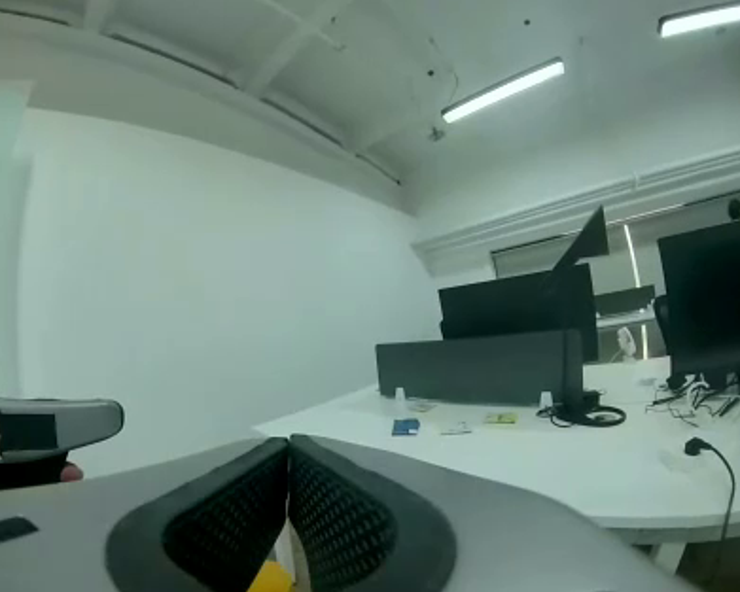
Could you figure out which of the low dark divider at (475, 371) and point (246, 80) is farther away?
point (246, 80)
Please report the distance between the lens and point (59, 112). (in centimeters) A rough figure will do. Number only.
84
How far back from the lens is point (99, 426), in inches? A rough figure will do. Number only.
4
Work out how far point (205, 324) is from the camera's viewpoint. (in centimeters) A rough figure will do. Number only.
149
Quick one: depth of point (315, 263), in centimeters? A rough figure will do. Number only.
238
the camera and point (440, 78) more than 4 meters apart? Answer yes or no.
no
